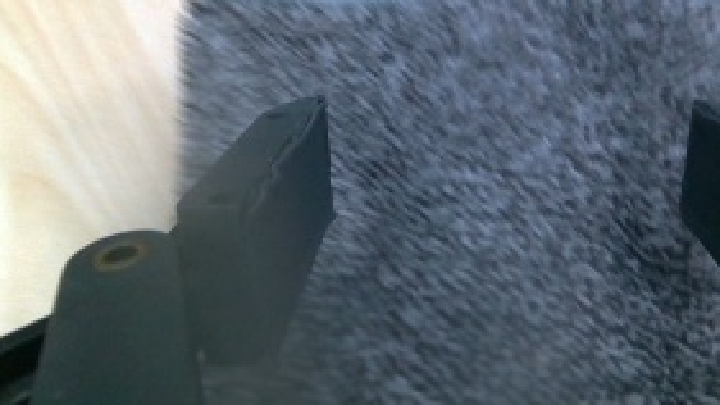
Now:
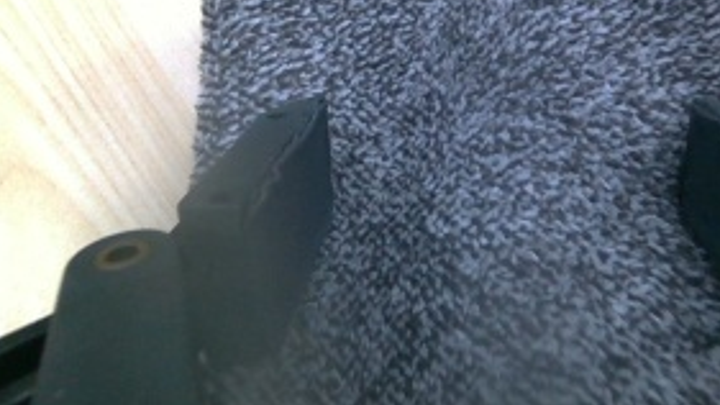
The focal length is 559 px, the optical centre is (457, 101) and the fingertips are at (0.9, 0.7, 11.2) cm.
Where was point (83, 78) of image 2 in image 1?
[96, 100]
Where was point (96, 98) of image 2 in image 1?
[105, 119]
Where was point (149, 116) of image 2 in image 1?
[153, 141]
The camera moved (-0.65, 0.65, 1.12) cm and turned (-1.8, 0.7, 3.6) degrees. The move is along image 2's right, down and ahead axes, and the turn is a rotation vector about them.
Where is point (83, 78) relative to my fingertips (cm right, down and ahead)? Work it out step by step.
In image 1: (96, 100)
Lens distortion: small
Corrected for the turn = (96, 100) rotated by (1.8, -0.7, -3.6) degrees = (86, 105)
Shift in y = 105 - 78 = 27 px
Pixels from centre = 105 - 101 = 4 px
Depth = (focal length * move down - pixels from centre * move ahead) / shift = (559 * 0.65 - 4 * 1.12) / 27 = (363.35 - 4.48) / 27 = 358.87 / 27 = 13.3 cm
Right of the camera = (x - centre x) * depth / focal length = (83 - 457) * 13.3 / 559 = -8.9 cm
Down from the camera = (y - centre y) * depth / focal length = (78 - 101) * 13.3 / 559 = -0.5 cm
From the fingertips = (right, down, depth) - fingertips = (-8.9, -0.5, 13.3) - (0.9, 0.7, 11.2) = (-9.8, -1.2, 2.1) cm
Between the fingers? no
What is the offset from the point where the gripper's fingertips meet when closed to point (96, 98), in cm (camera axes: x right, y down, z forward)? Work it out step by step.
In image 1: (105, 119)
Lens distortion: small
Corrected for the turn = (105, 119) rotated by (1.8, -0.7, -3.6) degrees = (97, 124)
Shift in y = 124 - 98 = 26 px
Pixels from centre = 124 - 101 = 23 px
Depth = (focal length * move down - pixels from centre * move ahead) / shift = (559 * 0.65 - 23 * 1.12) / 26 = (363.35 - 25.76) / 26 = 337.59 / 26 = 13.0 cm
Right of the camera = (x - centre x) * depth / focal length = (96 - 457) * 13.0 / 559 = -8.4 cm
Down from the camera = (y - centre y) * depth / focal length = (98 - 101) * 13.0 / 559 = -0.1 cm
From the fingertips = (right, down, depth) - fingertips = (-8.4, -0.1, 13.0) - (0.9, 0.7, 11.2) = (-9.3, -0.8, 1.8) cm
Between the fingers? no
